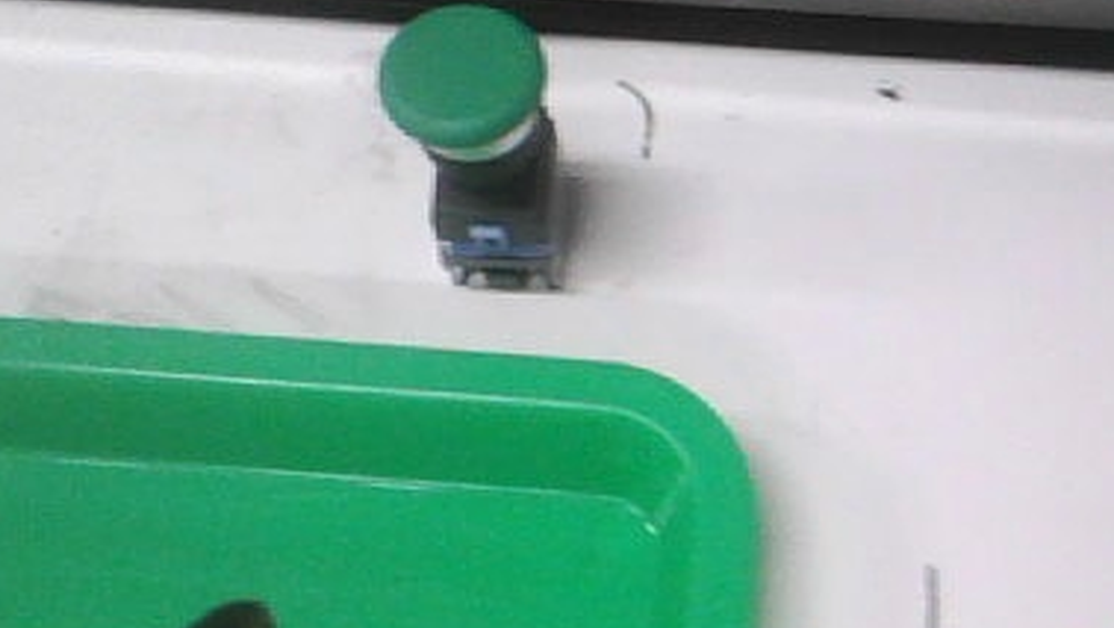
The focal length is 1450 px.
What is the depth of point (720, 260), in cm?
38.3
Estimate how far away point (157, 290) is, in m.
0.379
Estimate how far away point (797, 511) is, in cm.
35.0
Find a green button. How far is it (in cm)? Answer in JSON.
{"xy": [467, 69], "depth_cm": 32.1}
